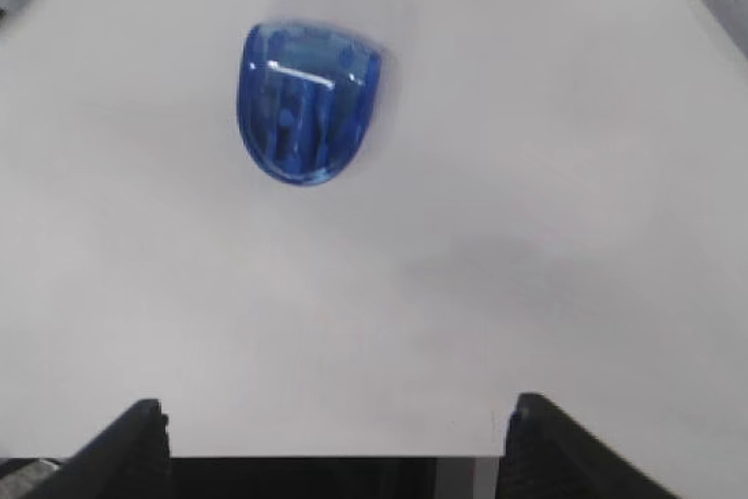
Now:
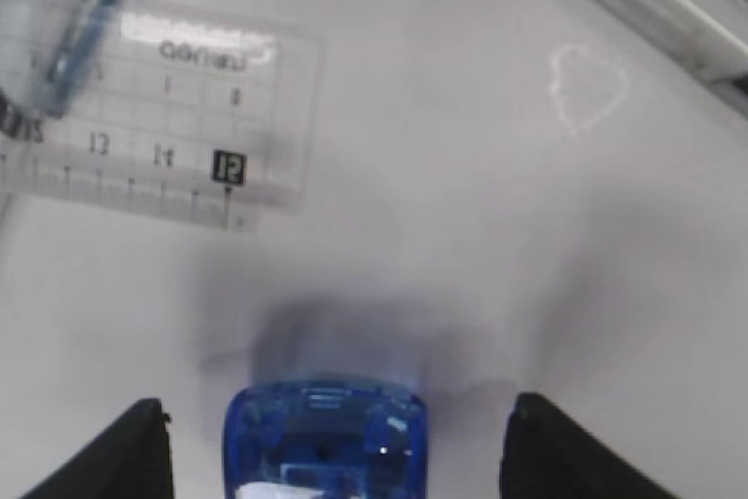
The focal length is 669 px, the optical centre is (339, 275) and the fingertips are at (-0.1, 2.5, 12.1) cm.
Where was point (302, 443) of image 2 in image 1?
[296, 55]
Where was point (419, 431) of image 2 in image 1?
[374, 69]
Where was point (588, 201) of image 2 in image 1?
out of view
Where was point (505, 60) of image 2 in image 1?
out of view
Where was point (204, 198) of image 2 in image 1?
out of view
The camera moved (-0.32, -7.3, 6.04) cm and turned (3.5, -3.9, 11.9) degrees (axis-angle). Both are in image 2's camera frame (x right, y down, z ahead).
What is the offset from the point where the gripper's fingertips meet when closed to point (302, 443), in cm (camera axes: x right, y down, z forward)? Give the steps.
In image 1: (296, 55)
Lens distortion: small
With the camera's turn undone = (296, 55) rotated by (-3.5, 3.9, -11.9) degrees = (302, 109)
Parallax in y = 109 - 443 = -334 px
Pixels from centre = 109 - 275 = -166 px
Depth = (focal length × move down - pixels from centre × move ahead) / parallax = (669 × (-7.3) - (-166) × 6.04) / (-334) = (-4883.7 - (-1002.64)) / (-334) = -3881.06 / (-334) = 11.6 cm
Right of the camera = (x - centre x) × depth / focal length = (302 - 339) × 11.6 / 669 = -0.6 cm
Down from the camera = (y - centre y) × depth / focal length = (443 - 275) × 11.6 / 669 = 2.9 cm
Offset = (right, down, depth) - fingertips = (-0.6, 2.9, 11.6) - (-0.1, 2.5, 12.1) = (-0.5, 0.4, -0.5) cm
Between the fingers? yes
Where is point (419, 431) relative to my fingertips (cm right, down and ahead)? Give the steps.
In image 1: (374, 69)
Lens distortion: small
With the camera's turn undone = (374, 69) rotated by (-3.5, 3.9, -11.9) degrees = (380, 105)
Parallax in y = 105 - 431 = -326 px
Pixels from centre = 105 - 275 = -170 px
Depth = (focal length × move down - pixels from centre × move ahead) / parallax = (669 × (-7.3) - (-170) × 6.04) / (-326) = (-4883.7 - (-1026.8)) / (-326) = -3856.9 / (-326) = 11.8 cm
Right of the camera = (x - centre x) × depth / focal length = (419 - 339) × 11.8 / 669 = 1.4 cm
Down from the camera = (y - centre y) × depth / focal length = (431 - 275) × 11.8 / 669 = 2.8 cm
Offset = (right, down, depth) - fingertips = (1.4, 2.8, 11.8) - (-0.1, 2.5, 12.1) = (1.5, 0.3, -0.3) cm
Between the fingers? yes
